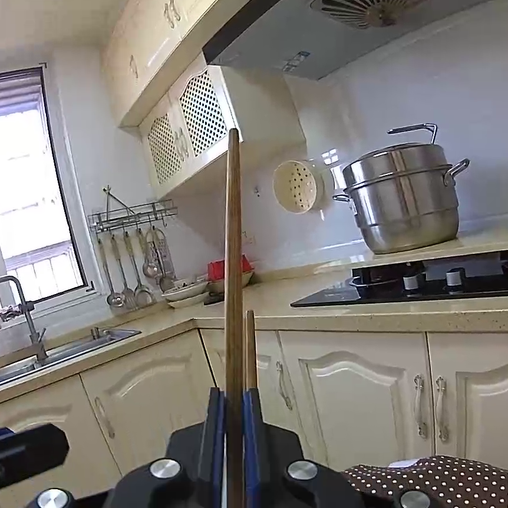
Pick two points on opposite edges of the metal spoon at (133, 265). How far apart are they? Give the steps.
Physical size: about 35.9 cm
Opposite edges: (123, 235), (147, 305)
Size in pixels = sqrt((147 - 123)^2 + (305 - 235)^2) = 74 px
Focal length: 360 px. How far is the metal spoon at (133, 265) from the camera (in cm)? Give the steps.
Distance = focal length * physical size / size in pixels = 360 * 35.9 / 74 = 174.6 cm
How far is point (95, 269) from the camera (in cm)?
163.4
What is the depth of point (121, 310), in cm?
165.0
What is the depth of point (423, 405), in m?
0.610
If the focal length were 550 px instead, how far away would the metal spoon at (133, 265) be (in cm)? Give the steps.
Distance = focal length * physical size / size in pixels = 550 * 35.9 / 74 = 266.8 cm
